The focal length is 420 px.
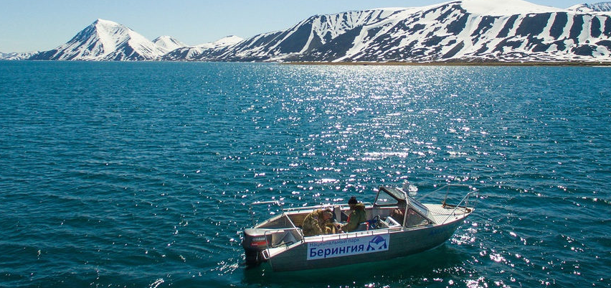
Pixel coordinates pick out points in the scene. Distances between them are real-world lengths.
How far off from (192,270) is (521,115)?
2304 inches

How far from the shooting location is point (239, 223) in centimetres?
2564

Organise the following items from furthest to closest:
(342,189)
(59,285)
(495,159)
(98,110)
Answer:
(98,110) → (495,159) → (342,189) → (59,285)

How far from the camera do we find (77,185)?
31.4 metres

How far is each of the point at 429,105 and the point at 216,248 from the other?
60853mm

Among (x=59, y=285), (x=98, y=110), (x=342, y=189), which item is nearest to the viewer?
(x=59, y=285)

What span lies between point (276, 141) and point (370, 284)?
28942mm

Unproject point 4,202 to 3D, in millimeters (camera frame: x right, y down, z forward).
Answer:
(-20092, 3925, 27857)

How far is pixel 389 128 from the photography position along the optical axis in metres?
54.4

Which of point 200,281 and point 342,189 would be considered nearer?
point 200,281

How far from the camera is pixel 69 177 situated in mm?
33265

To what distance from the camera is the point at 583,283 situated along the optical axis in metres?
19.4

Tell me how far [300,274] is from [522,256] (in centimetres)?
1169

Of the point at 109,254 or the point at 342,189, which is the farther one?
the point at 342,189

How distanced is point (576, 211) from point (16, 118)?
2600 inches

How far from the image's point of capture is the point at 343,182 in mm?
33071

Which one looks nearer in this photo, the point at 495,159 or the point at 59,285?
the point at 59,285

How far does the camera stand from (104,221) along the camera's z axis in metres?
25.4

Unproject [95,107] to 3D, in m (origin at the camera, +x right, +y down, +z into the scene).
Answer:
(-36.41, -6.33, 71.97)

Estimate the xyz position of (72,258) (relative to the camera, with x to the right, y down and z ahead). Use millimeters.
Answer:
(-11773, 5785, 21101)

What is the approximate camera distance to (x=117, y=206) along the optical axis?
91.0ft

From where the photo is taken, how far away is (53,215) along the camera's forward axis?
1030 inches

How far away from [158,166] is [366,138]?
23.4 metres
